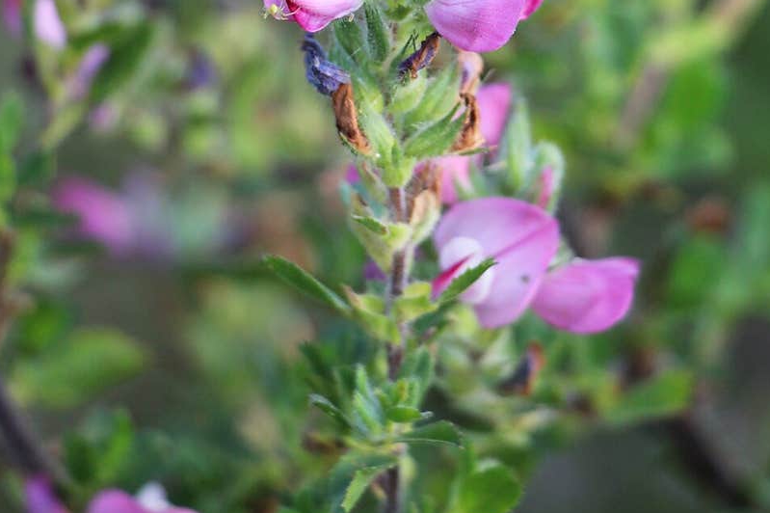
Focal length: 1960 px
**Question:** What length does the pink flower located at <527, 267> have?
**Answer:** around 18 mm

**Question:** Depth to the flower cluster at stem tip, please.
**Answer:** Maybe 156 mm.

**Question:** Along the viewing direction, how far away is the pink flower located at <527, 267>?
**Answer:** Close to 170 mm.

